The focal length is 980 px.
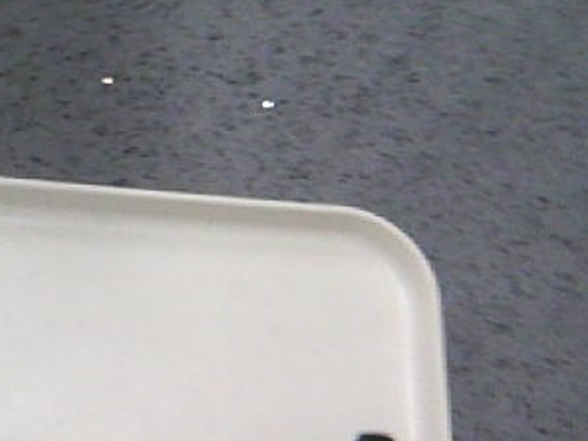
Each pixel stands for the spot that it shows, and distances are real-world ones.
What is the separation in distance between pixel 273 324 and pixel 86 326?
0.209ft

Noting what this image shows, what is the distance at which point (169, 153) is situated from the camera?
0.355 metres

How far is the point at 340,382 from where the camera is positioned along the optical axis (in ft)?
1.095

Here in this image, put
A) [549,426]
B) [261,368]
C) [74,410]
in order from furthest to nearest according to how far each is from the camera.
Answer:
[549,426] → [261,368] → [74,410]

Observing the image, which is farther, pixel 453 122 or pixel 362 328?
pixel 453 122

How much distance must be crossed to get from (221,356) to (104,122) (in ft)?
0.316

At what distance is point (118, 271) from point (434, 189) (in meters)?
0.127

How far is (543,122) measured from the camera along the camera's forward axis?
1.333ft

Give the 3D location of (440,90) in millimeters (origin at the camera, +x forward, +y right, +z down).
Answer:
(399, 59, -52)

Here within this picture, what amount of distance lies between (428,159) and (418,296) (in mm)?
62

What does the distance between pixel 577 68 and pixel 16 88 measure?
232 millimetres

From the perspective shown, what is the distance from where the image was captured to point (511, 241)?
0.379 meters

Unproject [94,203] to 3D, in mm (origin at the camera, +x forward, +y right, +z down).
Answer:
(329, -68, -6)

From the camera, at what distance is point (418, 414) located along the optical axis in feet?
1.099

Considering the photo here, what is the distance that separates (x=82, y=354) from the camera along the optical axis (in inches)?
12.39

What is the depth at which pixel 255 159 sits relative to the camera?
363 millimetres

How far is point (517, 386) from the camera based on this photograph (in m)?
0.353

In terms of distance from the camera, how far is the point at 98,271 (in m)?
0.328

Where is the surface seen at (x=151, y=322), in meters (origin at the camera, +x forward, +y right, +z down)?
(0.325, -0.048, 0.034)

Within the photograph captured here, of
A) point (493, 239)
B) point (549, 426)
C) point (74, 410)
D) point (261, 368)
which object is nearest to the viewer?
point (74, 410)

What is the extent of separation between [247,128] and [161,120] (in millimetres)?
32

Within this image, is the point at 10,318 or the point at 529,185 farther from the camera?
the point at 529,185

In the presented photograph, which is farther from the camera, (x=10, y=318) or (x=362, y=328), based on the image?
(x=362, y=328)
